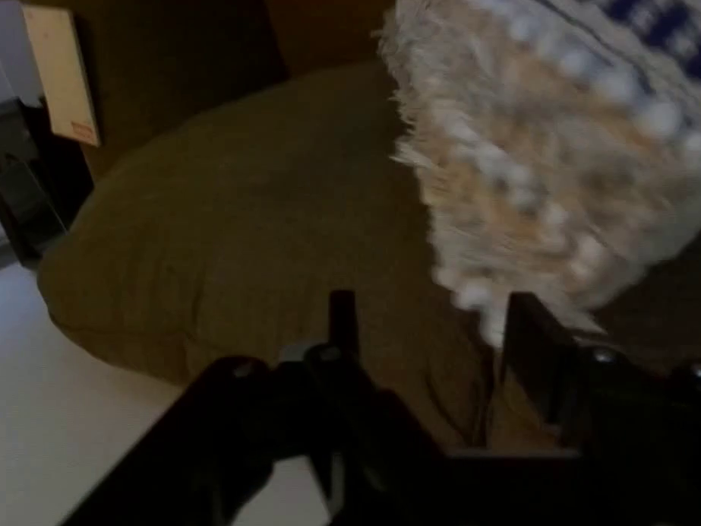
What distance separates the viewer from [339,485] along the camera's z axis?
107mm

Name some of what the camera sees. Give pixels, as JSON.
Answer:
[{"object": "pillow", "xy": [541, 136]}]

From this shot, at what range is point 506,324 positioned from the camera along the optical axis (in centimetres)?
16.9

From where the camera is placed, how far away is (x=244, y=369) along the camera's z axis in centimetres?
11.6

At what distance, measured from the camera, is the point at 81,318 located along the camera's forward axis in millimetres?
704

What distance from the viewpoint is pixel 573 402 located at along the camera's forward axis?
12.2cm
